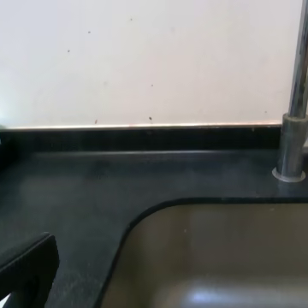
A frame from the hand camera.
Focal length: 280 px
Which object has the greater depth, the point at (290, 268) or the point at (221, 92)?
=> I'd go with the point at (221, 92).
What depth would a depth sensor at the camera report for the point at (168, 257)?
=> I'd say 35.1 centimeters.
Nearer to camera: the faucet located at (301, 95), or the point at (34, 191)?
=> The faucet located at (301, 95) is closer to the camera.
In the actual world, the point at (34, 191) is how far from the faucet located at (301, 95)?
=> I get 39.7 centimeters.
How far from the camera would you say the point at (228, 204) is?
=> Around 35.1 centimeters.
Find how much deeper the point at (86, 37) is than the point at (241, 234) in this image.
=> Close to 11.9 centimeters.
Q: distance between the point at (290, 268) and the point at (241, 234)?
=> I get 7.2 centimeters.
